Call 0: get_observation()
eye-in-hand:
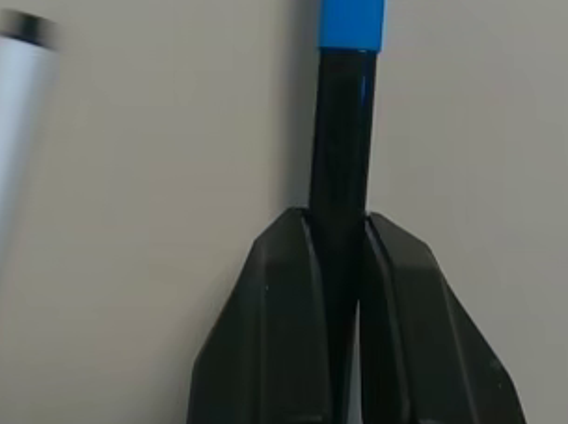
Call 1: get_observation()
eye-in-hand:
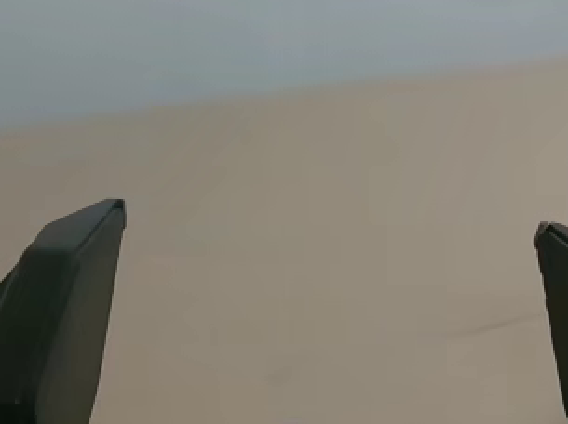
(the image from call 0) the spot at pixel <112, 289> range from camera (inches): 5.9
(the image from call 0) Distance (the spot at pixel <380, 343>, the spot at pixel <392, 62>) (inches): 2.5
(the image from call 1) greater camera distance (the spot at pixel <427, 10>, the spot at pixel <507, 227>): spot at pixel <427, 10>
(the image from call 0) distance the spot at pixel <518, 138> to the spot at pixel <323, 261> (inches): 1.9
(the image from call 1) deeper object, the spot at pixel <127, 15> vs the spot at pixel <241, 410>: spot at pixel <127, 15>
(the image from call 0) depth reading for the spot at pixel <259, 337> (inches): 3.6
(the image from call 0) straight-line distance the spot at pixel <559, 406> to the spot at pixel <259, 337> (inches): 2.9
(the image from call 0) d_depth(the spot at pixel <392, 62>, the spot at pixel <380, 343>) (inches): 1.7
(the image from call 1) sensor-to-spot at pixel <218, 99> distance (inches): 39.1
